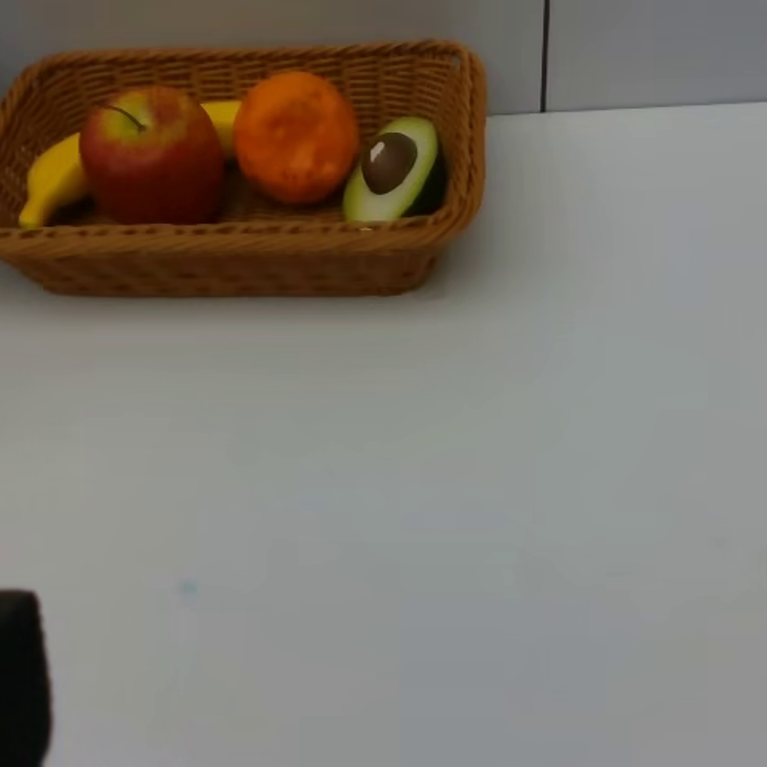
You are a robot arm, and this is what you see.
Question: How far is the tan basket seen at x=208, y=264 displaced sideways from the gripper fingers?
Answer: 4.1 in left

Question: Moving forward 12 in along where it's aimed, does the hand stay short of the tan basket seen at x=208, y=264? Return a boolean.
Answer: true

